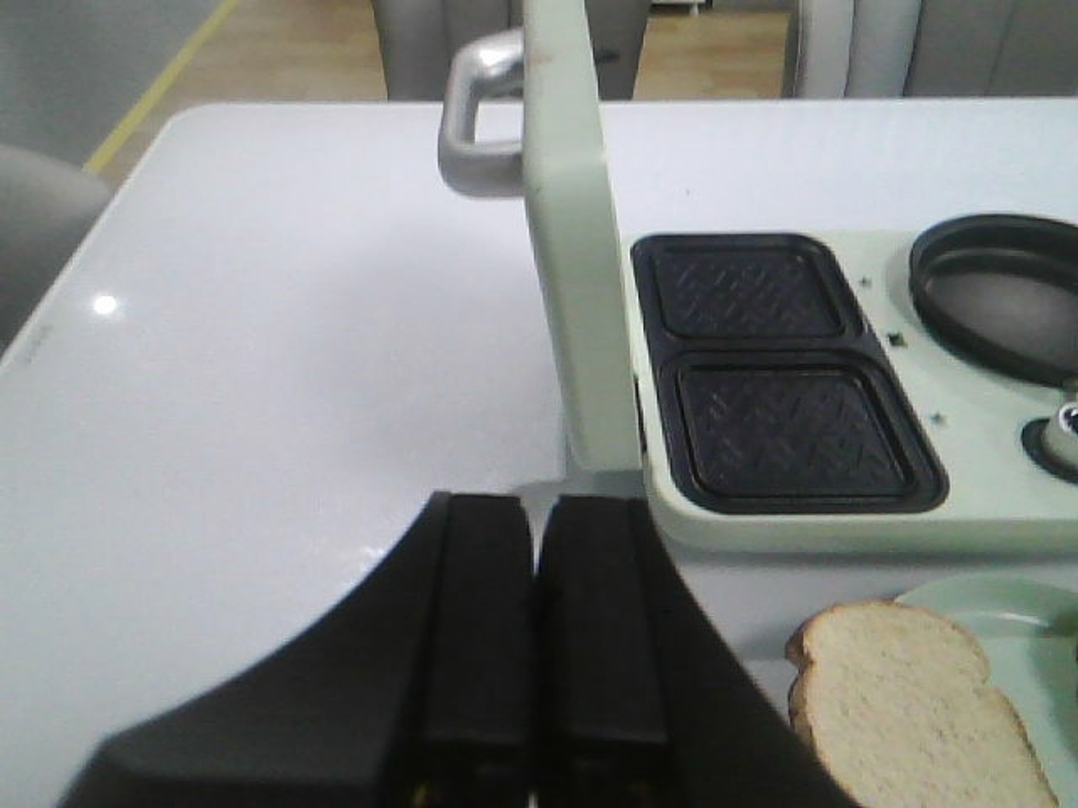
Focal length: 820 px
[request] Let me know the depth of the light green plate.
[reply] Its depth is about 16.3 in.
